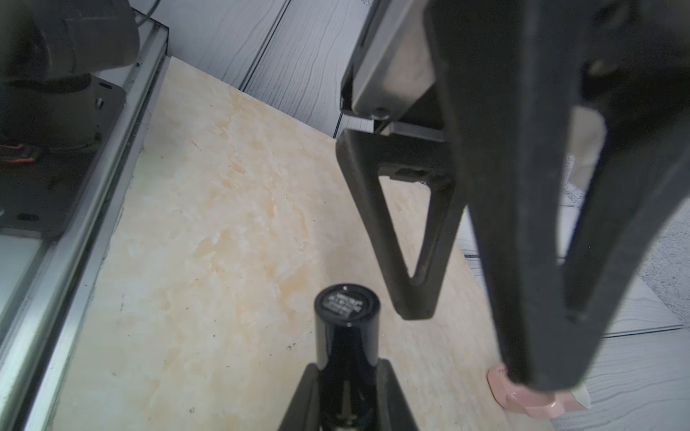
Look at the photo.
From the camera's point of view, is pixel (108, 305) more than 40 cm away?
Nope

Is it the case that pixel (275, 125) is closer to the camera than pixel (215, 236)?
Nope

I need the actual distance from pixel (108, 305) to pixel (314, 398), not the on-screen one. Roughly is fine.
21 cm

Tell me the distance between the camera and pixel (204, 222). Roughly is fine.
26 cm

